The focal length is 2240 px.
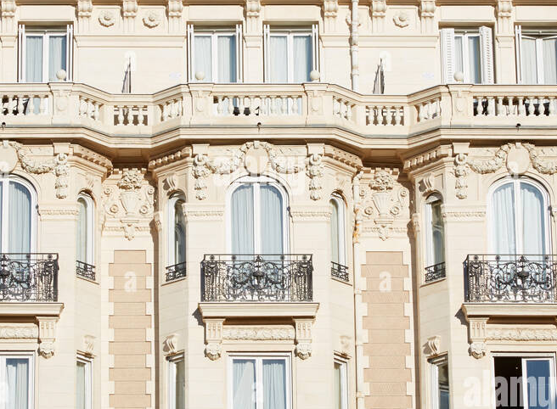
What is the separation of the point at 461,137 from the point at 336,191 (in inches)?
120

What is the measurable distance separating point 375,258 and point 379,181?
1847mm

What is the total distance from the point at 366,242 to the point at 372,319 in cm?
184

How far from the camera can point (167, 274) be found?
4951 cm

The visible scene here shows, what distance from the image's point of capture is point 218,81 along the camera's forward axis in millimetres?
52656

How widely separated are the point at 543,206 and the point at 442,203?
2255mm

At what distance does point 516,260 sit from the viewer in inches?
1937

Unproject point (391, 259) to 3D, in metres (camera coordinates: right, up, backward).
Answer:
(2.55, -1.23, -50.36)

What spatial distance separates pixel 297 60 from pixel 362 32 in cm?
166

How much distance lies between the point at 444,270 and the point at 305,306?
3417mm

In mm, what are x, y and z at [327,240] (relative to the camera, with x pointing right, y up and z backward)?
(1074, -794, -49259)

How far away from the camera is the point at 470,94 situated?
50611mm

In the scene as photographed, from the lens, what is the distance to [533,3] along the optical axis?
53322 mm

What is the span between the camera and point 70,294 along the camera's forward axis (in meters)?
48.8

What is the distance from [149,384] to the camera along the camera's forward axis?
1925 inches

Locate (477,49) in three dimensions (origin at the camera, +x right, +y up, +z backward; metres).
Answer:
(4.74, 3.69, -53.31)

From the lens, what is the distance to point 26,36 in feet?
174

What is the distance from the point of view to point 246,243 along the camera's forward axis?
1939 inches
